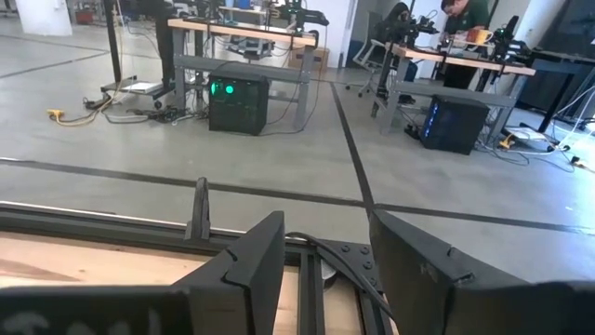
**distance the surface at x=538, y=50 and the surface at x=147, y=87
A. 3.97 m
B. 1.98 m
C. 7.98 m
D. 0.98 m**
A

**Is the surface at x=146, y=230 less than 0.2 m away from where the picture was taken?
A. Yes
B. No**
B

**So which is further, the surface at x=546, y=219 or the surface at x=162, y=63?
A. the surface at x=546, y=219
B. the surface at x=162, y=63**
B

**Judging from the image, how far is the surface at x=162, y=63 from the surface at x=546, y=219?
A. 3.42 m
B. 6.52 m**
A

